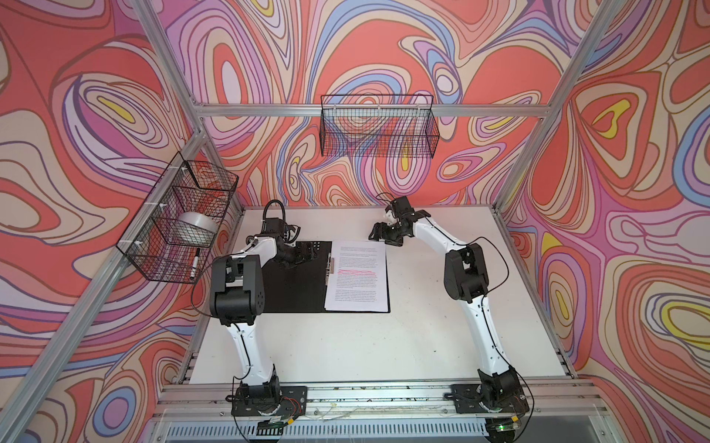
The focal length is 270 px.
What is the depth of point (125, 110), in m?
0.661
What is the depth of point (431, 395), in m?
0.760
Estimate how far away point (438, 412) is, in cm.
73.8
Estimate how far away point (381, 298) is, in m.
0.944
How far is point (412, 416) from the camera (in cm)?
72.5
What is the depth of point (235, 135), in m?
0.999
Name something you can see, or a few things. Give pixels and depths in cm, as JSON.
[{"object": "silver tape roll", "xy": [198, 228], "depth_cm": 71.3}, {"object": "white ventilation grille", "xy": [467, 430], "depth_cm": 71.0}, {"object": "aluminium front rail", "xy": [576, 398], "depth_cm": 77.0}]
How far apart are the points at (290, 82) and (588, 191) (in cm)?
96.6
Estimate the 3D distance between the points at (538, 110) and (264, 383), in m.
1.179
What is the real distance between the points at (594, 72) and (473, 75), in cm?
32.4
